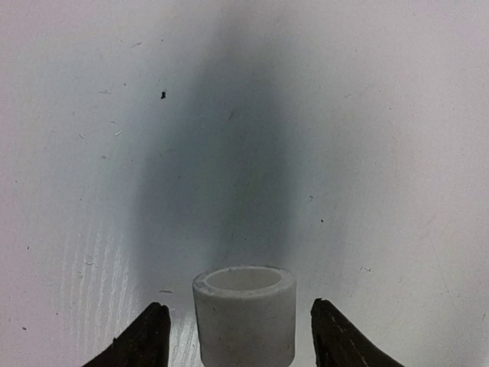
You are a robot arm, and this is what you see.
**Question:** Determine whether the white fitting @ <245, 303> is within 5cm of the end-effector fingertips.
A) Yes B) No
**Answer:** A) Yes

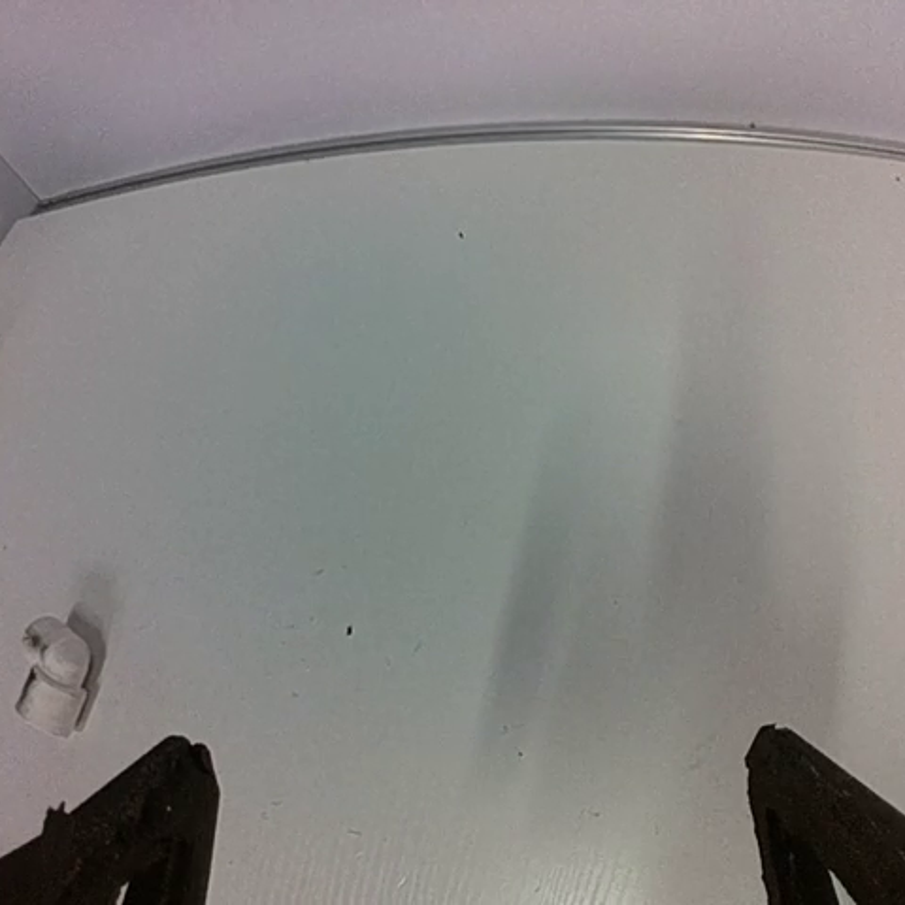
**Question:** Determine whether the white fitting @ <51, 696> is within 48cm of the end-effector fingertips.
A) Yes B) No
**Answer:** A) Yes

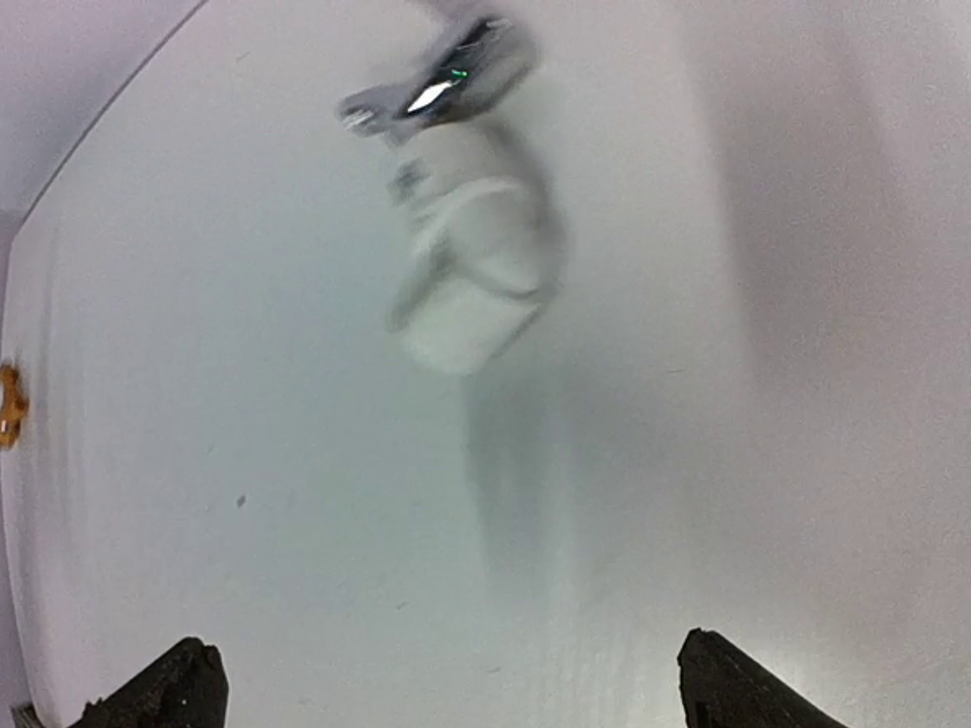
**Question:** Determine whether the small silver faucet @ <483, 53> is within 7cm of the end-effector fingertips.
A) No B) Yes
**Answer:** A) No

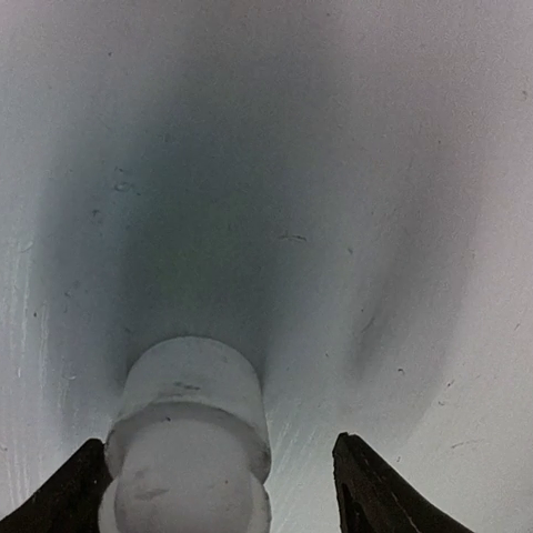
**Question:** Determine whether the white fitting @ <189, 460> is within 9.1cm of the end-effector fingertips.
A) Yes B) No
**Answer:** A) Yes

